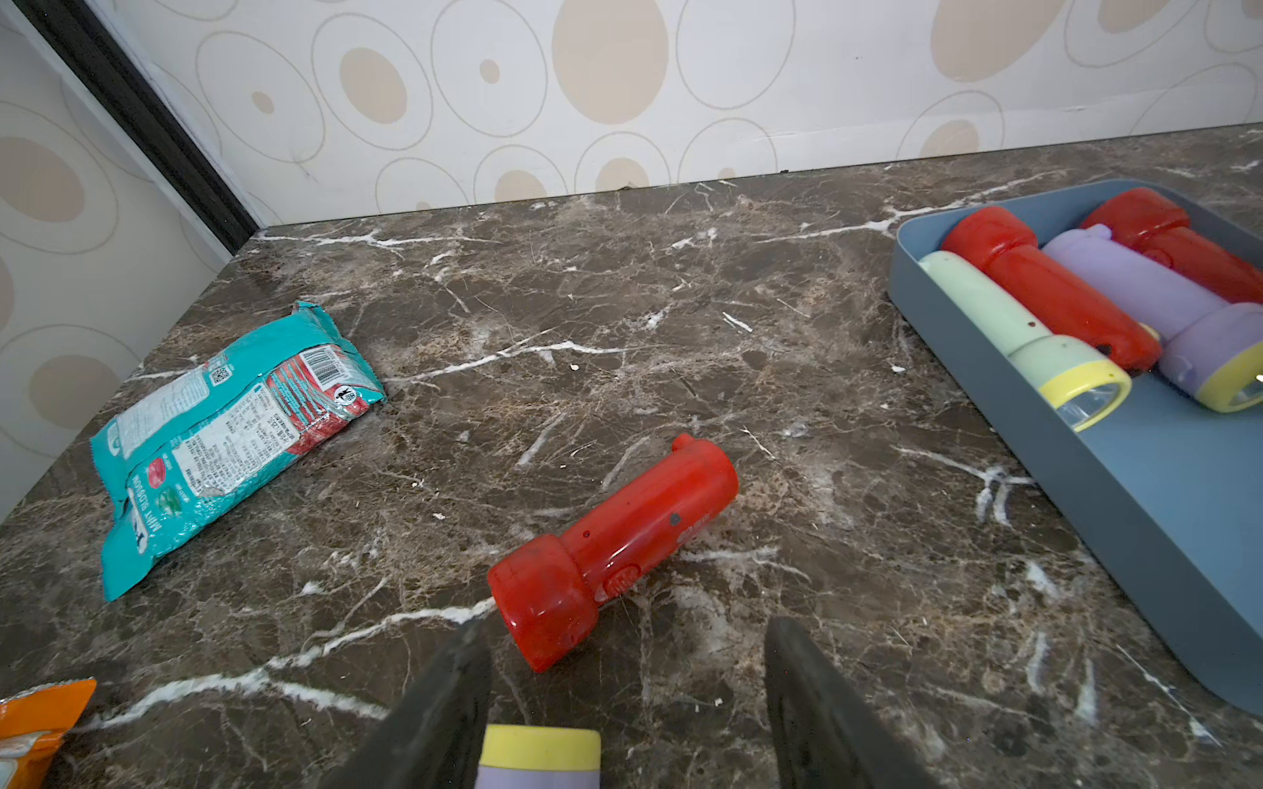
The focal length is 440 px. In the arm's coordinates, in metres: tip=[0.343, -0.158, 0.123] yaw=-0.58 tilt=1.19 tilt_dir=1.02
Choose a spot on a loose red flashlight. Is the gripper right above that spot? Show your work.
Loose red flashlight: at (616, 539)
Where the gripper would land: (648, 720)
Error right in the picture ≈ -0.010 m
Error up in the picture ≈ 0.057 m
Picture right, in the arm's axes = (cos(yaw), sin(yaw)) = (cos(-0.58), sin(-0.58)) = (0.836, -0.548)
Picture up, in the arm's axes = (-sin(yaw), cos(yaw)) = (0.548, 0.836)
Move = error right × picture right + error up × picture up = -0.010 × (0.836, -0.548) + 0.057 × (0.548, 0.836) = (0.023, 0.053) m
Target = tip + move = (0.343, -0.158) + (0.023, 0.053) = (0.366, -0.105) m
Length of the move = √(0.023² + 0.053²) = 0.058 m
Lined up (within 0.02 m)? 0.058 ≥ 0.02, so no
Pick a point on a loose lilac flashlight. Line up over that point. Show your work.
Loose lilac flashlight: at (539, 757)
Where the gripper would land: (648, 720)
Error right in the picture ≈ -0.034 m
Error up in the picture ≈ -0.014 m
Picture right, in the arm's axes = (cos(yaw), sin(yaw)) = (cos(-0.58), sin(-0.58)) = (0.836, -0.548)
Picture up, in the arm's axes = (-sin(yaw), cos(yaw)) = (0.548, 0.836)
Move = error right × picture right + error up × picture up = -0.034 × (0.836, -0.548) + (-0.014) × (0.548, 0.836) = (-0.036, 0.007) m
Target = tip + move = (0.343, -0.158) + (-0.036, 0.007) = (0.307, -0.151) m
Length of the move = √((-0.036)² + 0.007²) = 0.037 m
Already lined up (within 0.02 m)? 0.037 ≥ 0.02, so no
